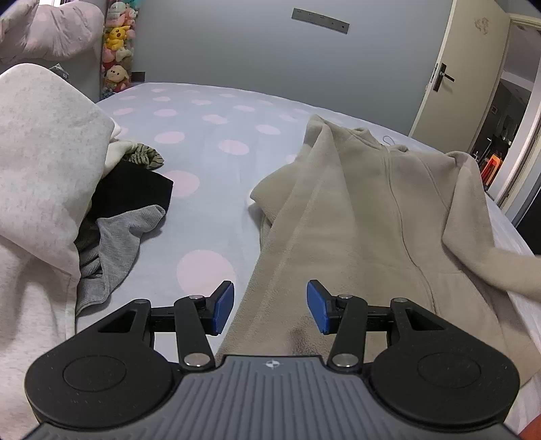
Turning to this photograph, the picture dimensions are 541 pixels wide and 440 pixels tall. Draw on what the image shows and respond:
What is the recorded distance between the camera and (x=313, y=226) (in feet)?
0.953

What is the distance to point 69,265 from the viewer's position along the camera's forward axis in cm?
16.4

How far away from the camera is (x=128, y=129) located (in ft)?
1.673

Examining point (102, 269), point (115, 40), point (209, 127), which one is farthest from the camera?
point (115, 40)

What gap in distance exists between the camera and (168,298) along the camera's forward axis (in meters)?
0.240

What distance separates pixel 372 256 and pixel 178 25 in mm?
1937

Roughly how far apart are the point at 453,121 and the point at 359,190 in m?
1.913

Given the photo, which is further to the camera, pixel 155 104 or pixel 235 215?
pixel 155 104

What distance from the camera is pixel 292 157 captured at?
54.8cm

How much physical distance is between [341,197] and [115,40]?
1.918 metres

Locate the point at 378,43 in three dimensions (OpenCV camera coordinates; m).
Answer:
(0.746, -1.300, 1.362)

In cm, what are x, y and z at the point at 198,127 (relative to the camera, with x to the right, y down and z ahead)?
(-19.0, -24.3, 58.1)

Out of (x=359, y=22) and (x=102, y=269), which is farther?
(x=359, y=22)

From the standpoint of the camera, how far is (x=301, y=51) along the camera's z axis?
4.797 ft

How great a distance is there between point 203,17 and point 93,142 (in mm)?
1759

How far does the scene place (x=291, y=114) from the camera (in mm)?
841

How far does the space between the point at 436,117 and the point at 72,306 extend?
2.231 metres

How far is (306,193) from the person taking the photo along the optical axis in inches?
12.96

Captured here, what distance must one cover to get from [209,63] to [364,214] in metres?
1.701

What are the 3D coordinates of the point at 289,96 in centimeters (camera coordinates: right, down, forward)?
(10.7, -93.2, 167.3)

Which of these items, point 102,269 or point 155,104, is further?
point 155,104

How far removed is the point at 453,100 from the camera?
1.460m

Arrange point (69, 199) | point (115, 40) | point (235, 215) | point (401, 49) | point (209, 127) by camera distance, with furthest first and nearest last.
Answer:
point (401, 49)
point (115, 40)
point (209, 127)
point (235, 215)
point (69, 199)
